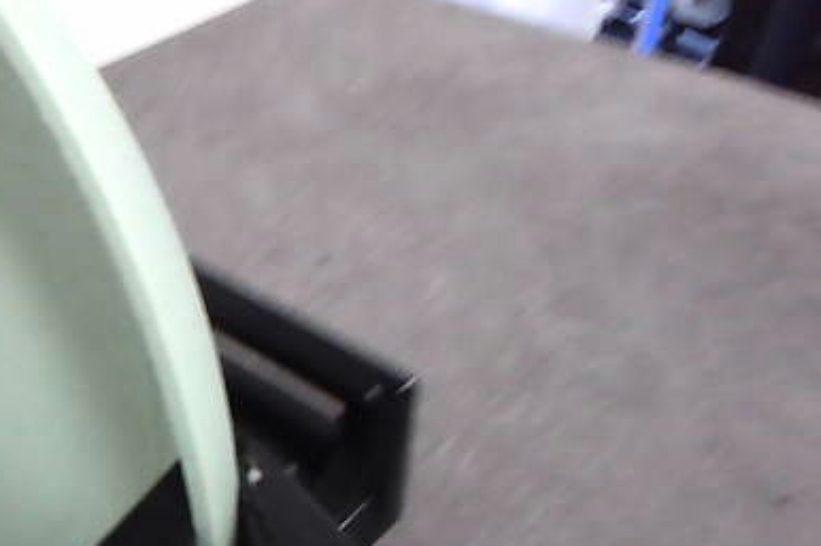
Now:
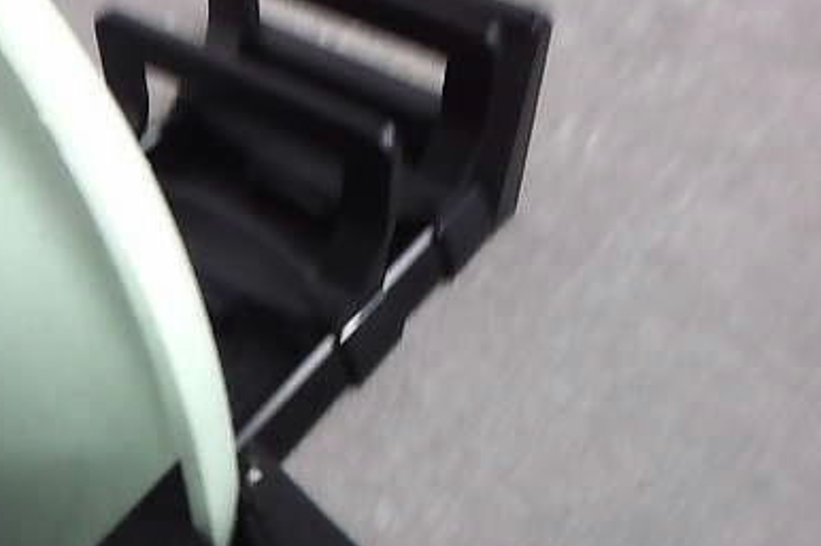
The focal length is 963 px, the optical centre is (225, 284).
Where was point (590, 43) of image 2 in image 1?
[469, 375]
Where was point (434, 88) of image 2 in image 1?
[331, 415]
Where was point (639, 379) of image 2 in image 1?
out of view
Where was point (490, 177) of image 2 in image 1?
[380, 489]
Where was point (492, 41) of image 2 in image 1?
[374, 395]
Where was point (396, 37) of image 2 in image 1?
[306, 379]
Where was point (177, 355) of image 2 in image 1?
moved
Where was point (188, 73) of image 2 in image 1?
hidden
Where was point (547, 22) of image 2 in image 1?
[416, 383]
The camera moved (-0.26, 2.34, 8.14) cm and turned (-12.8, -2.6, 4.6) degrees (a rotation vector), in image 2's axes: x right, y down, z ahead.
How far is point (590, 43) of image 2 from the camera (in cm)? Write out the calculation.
Same point in image 1: (469, 375)
Lens distortion: small
Without the rotation = (469, 375) rotated by (12.8, 2.6, -4.6) degrees = (516, 137)
Parallax in y = 137 - 43 = 94 px
Pixels from centre = 137 - 284 = -147 px
Depth = (focal length × move down - pixels from centre × move ahead) / parallax = (963 × 2.34 - (-147) × 8.14) / 94 = (2253.42 - (-1196.58)) / 94 = 3450 / 94 = 36.7 cm
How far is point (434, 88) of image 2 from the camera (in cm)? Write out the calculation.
Same point in image 1: (331, 415)
Lens distortion: small
Without the rotation = (331, 415) rotated by (12.8, 2.6, -4.6) degrees = (377, 188)
Parallax in y = 188 - 88 = 100 px
Pixels from centre = 188 - 284 = -96 px
Depth = (focal length × move down - pixels from centre × move ahead) / parallax = (963 × 2.34 - (-96) × 8.14) / 100 = (2253.42 - (-781.44)) / 100 = 3034.86 / 100 = 30.3 cm
